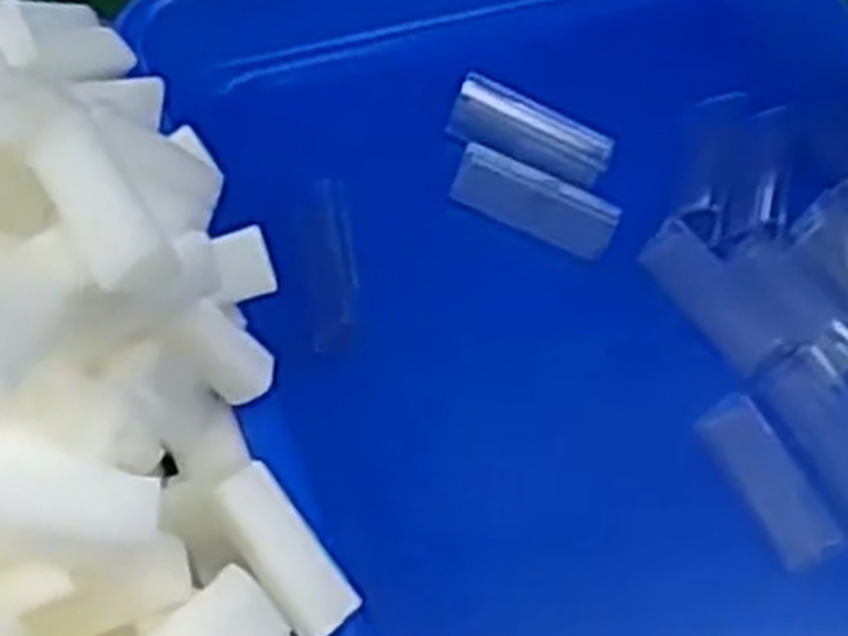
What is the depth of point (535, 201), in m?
0.404
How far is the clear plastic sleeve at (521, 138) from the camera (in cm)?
42.6
